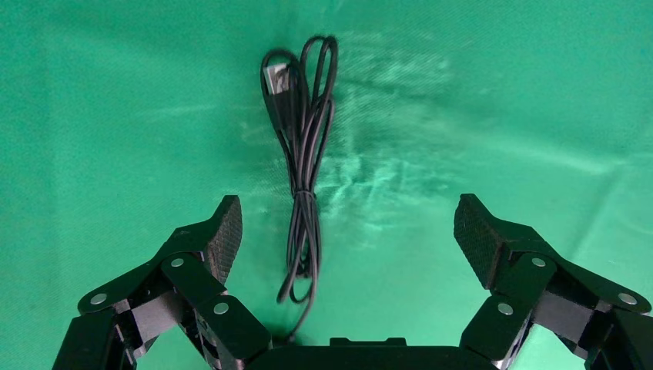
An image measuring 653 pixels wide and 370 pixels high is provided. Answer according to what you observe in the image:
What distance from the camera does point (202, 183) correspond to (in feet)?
0.576

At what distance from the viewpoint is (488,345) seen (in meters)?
0.071

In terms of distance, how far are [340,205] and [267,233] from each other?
0.145 ft

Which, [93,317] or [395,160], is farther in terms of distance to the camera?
[395,160]

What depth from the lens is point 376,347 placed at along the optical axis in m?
0.068

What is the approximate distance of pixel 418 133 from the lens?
0.595 feet

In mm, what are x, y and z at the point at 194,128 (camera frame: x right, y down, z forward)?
(-67, -30, 166)

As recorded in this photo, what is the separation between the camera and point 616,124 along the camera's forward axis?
19.5 cm

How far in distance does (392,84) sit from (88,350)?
0.515 feet

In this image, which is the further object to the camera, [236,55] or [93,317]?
[236,55]

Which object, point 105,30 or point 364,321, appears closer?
point 105,30

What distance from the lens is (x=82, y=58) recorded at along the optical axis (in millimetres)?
150

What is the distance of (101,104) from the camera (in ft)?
0.515

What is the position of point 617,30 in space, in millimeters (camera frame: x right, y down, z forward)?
(153, -83, 176)

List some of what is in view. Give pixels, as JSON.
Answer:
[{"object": "thin black cable", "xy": [303, 154]}]

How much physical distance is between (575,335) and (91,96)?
209 millimetres

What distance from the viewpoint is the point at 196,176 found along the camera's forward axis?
0.174 m

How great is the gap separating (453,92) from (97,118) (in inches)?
7.00
